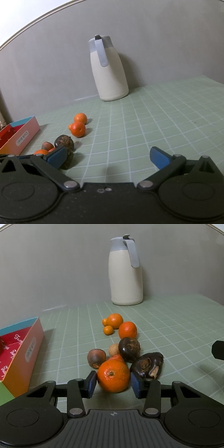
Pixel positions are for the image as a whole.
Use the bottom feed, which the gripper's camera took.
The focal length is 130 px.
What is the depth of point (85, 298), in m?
0.546
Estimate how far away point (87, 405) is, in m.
0.149
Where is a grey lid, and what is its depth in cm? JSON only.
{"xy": [117, 244], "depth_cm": 35.4}
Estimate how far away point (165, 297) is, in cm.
54.6
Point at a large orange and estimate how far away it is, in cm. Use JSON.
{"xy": [113, 375], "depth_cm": 14.9}
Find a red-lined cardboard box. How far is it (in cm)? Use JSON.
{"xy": [21, 351], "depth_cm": 17.9}
